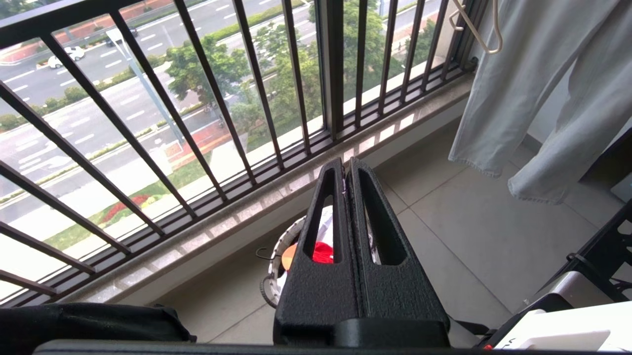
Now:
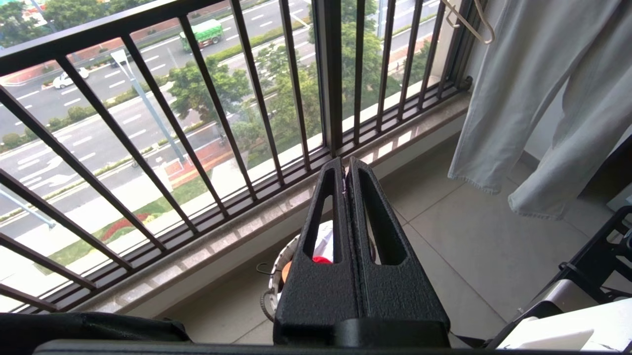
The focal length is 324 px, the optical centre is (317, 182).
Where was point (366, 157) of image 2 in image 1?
[367, 140]
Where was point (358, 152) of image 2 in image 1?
[359, 135]
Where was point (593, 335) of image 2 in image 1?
[610, 337]
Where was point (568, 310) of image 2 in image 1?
[578, 305]
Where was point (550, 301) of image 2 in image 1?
[557, 293]
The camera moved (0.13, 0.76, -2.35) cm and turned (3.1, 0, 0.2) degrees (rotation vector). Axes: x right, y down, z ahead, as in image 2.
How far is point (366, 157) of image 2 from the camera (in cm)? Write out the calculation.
In image 1: (367, 140)
Lens distortion: small
With the camera's turn undone = (367, 140) rotated by (-3.1, 0, -0.2) degrees = (367, 158)
Disparity in x = 367 - 366 = 1 px, too small to triangulate
Estimated depth ≈ 143.3 cm
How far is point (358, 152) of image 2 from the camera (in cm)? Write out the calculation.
In image 1: (359, 135)
Lens distortion: small
With the camera's turn undone = (359, 135) rotated by (-3.1, 0, -0.2) degrees = (359, 153)
Disparity in x = 359 - 358 = 1 px, too small to triangulate
Estimated depth ≈ 144.3 cm
